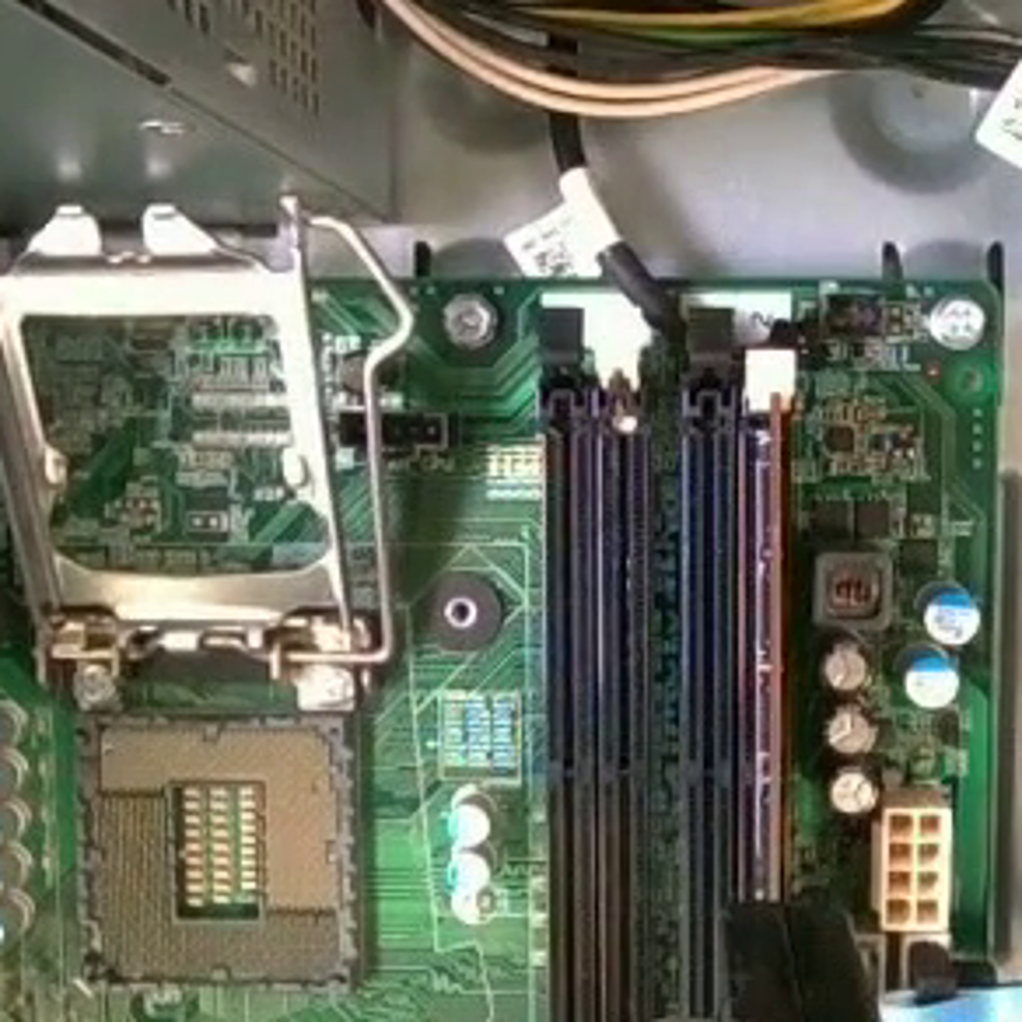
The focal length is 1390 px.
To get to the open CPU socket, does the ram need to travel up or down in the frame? down
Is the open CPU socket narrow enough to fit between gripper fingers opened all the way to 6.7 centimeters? yes
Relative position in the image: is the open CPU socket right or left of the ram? left
